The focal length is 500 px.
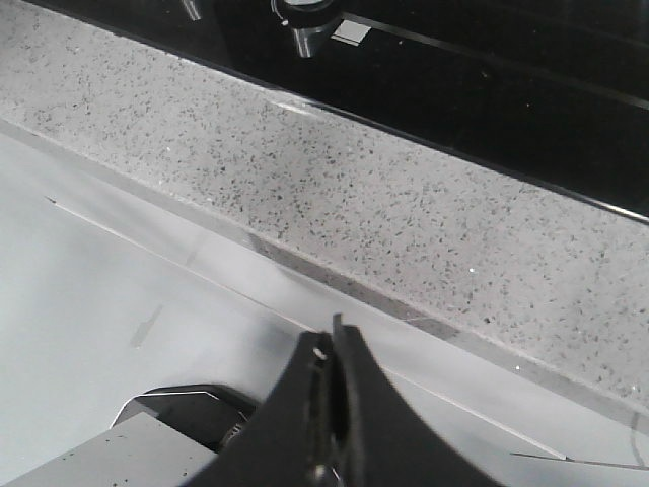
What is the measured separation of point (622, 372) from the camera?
0.725 feet

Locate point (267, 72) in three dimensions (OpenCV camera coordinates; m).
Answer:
(-0.033, -0.097, 0.305)

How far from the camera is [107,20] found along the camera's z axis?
0.34 m

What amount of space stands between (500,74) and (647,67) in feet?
0.25

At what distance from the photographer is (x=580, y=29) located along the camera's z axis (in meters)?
0.29

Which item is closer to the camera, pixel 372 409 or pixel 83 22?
pixel 372 409

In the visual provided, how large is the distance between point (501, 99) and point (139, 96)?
216 mm

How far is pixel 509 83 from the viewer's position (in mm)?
280

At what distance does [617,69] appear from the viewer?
0.28 metres

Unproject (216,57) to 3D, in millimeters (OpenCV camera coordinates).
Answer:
(-66, -110, 316)

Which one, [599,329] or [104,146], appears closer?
[599,329]

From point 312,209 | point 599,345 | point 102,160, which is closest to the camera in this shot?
point 599,345

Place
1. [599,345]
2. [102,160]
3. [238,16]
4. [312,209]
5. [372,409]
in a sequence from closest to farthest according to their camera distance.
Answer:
[372,409]
[599,345]
[312,209]
[102,160]
[238,16]

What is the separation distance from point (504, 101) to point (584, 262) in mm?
96

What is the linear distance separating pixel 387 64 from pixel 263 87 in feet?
0.25

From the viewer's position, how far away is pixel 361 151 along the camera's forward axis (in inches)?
11.07

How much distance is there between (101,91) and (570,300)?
293 mm

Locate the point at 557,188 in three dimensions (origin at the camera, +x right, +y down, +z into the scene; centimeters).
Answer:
(12.0, -2.2, 25.6)

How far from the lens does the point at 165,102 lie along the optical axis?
30.9 centimetres

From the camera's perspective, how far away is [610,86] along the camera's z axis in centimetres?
27.2

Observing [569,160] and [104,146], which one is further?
[104,146]

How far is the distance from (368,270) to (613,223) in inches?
4.80

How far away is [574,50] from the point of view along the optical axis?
0.28 m
